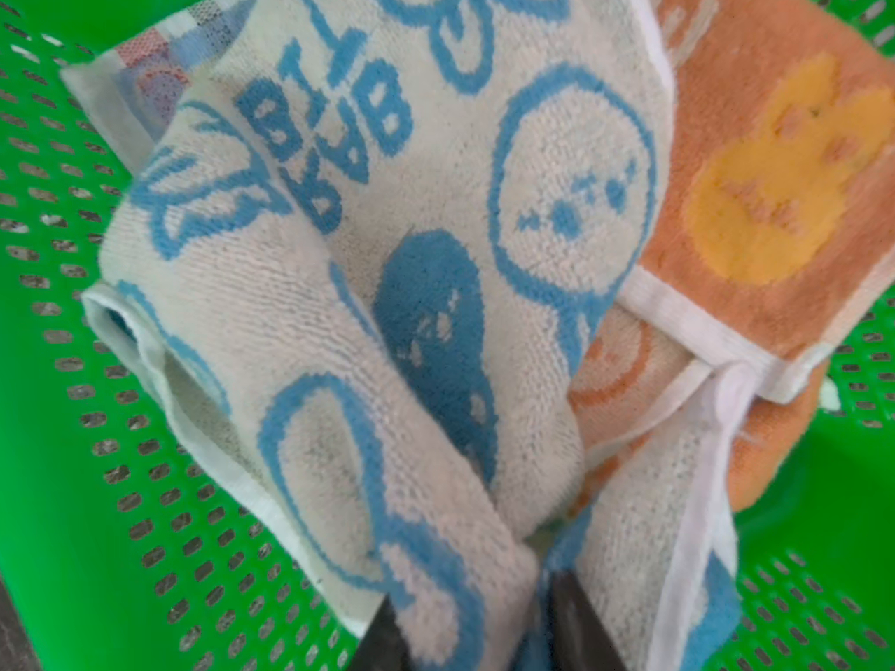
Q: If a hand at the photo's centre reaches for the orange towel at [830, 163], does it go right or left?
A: right
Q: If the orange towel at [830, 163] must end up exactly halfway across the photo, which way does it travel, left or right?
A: left
